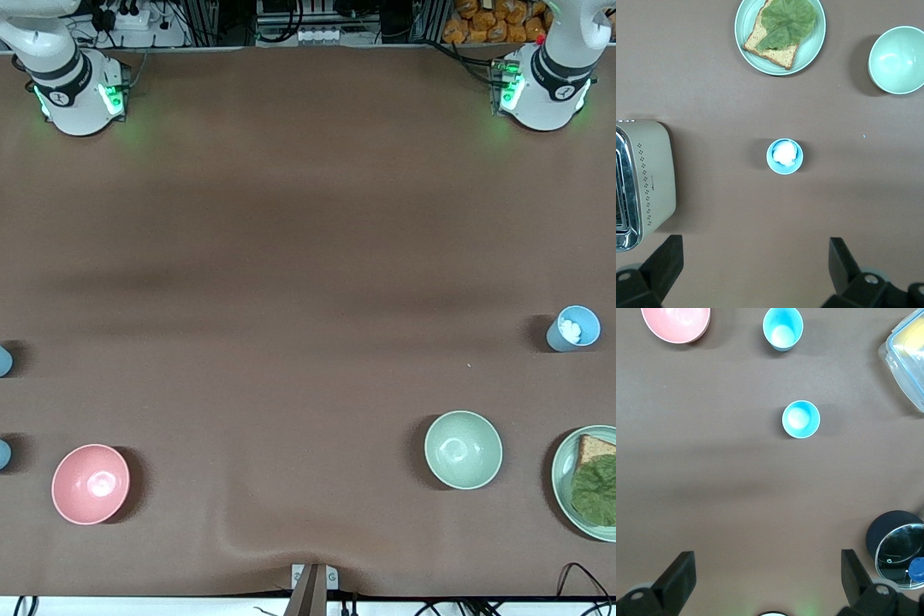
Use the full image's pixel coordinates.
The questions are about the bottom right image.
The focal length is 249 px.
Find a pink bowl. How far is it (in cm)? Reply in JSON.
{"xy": [676, 322], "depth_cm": 53.1}
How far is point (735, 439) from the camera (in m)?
0.592
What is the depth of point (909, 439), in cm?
59.3
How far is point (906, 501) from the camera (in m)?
0.626
